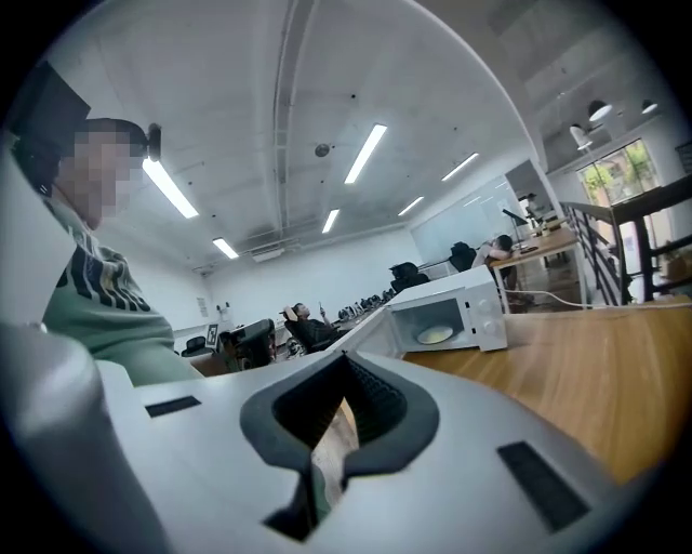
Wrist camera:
I'd like to know how much farther pixel [222, 266] is than the plate near [435, 335] from where the camera is. Answer in a sentence. -> Pixel [222, 266] sits deeper in the scene than the plate near [435, 335], by 4.07m.
Can you tell me which is farther away, pixel [387, 159] or pixel [274, 277]? Answer in a sentence. -> Given pixel [387, 159] and pixel [274, 277], the farther one from the lens is pixel [274, 277].
I'm wondering how far pixel [222, 266] is from the plate near [435, 335]. Answer in a sentence. -> From the plate near [435, 335] to pixel [222, 266] it is 6.15m.
the depth at pixel [256, 205]? Answer in a sentence. -> The range from the camera to pixel [256, 205] is 3.22m.
Of pixel [292, 208] and pixel [386, 252], which lies nearer to the camera? Answer in a sentence. -> Checking pixel [292, 208] against pixel [386, 252], the one with less depth is pixel [292, 208].
So how far away from us is pixel [242, 304] in this picture? Answer in a sentence. -> The distance from the camera to pixel [242, 304] is 4.70m.
how far pixel [274, 277] from pixel [386, 252]
Answer in a sentence. -> The estimated distance from pixel [386, 252] to pixel [274, 277] is 4.26m.
